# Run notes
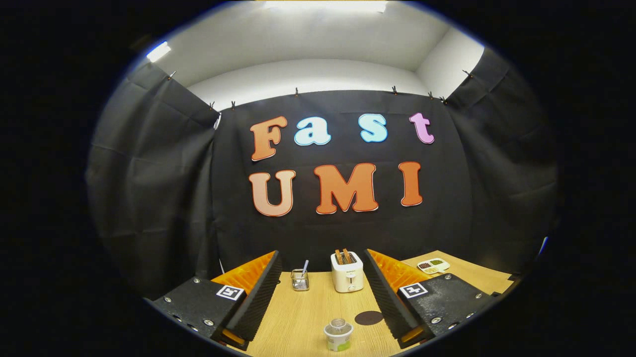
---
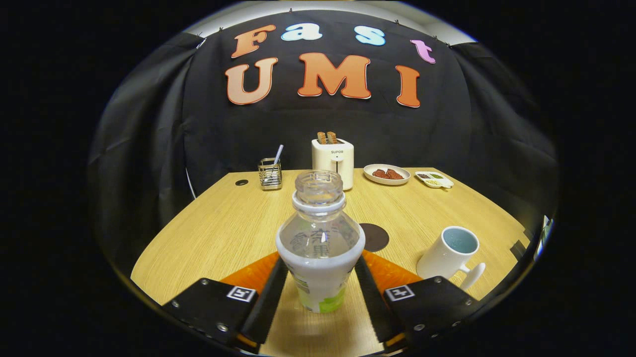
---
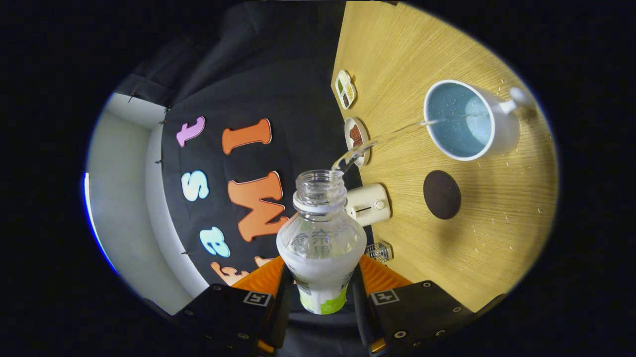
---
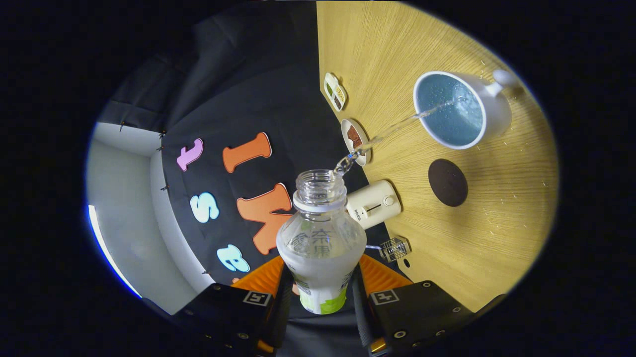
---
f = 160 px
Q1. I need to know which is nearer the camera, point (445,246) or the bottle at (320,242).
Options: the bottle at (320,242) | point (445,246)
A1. the bottle at (320,242)

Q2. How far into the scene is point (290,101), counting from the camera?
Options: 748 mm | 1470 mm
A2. 748 mm

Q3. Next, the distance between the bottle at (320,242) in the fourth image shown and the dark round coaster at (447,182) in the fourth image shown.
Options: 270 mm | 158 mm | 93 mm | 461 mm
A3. 270 mm

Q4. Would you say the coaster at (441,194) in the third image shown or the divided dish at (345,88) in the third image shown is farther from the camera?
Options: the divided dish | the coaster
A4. the divided dish

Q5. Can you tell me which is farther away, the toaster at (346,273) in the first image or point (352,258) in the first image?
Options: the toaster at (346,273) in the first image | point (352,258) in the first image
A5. point (352,258) in the first image

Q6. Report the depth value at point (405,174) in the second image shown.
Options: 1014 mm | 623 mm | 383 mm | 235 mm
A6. 623 mm

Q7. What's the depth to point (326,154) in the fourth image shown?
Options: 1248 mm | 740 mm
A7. 740 mm

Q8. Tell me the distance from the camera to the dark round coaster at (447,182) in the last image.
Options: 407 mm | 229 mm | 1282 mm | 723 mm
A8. 229 mm

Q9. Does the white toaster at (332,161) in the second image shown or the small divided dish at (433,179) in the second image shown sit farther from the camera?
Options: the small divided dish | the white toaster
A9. the small divided dish

